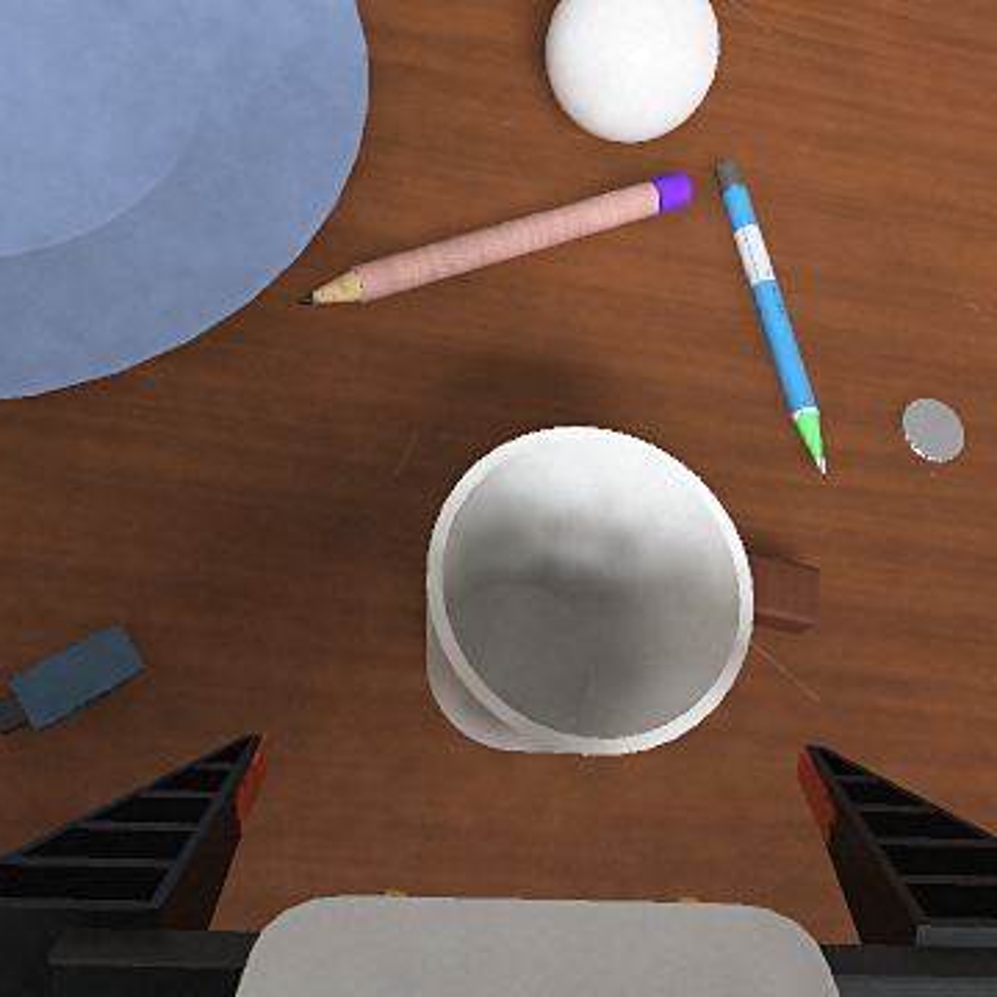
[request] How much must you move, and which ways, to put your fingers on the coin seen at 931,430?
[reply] Right: 13.4cm / up: 1.2cm / forward: 18.0cm.
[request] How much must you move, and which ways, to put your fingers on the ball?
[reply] Right: 3.0cm / up: 12.6cm / forward: 18.6cm.
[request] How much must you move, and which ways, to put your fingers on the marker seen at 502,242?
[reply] Left: 0.9cm / up: 7.3cm / forward: 17.7cm.
